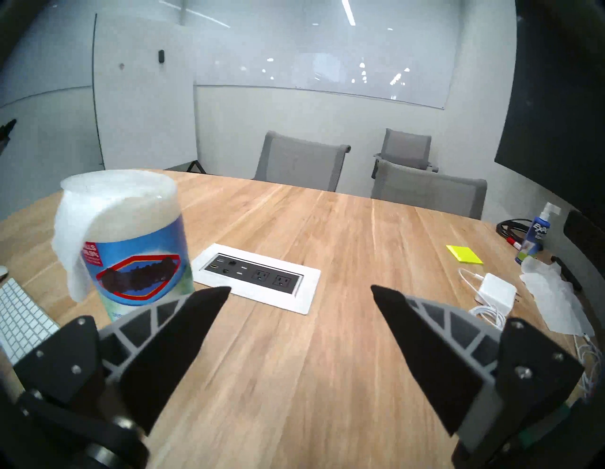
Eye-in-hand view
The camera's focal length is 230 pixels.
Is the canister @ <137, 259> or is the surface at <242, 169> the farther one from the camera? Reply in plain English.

In terms of distance to the camera, between the canister @ <137, 259> and the surface at <242, 169> the larger belongs to the surface at <242, 169>.

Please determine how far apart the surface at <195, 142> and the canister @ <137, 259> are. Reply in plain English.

The direct distance between the surface at <195, 142> and the canister @ <137, 259> works out to 2.99m.

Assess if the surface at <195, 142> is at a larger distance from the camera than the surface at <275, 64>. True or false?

true

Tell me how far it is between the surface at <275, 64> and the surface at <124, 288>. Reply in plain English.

Measured point to point, the surface at <275, 64> and the surface at <124, 288> are 2.75m apart.

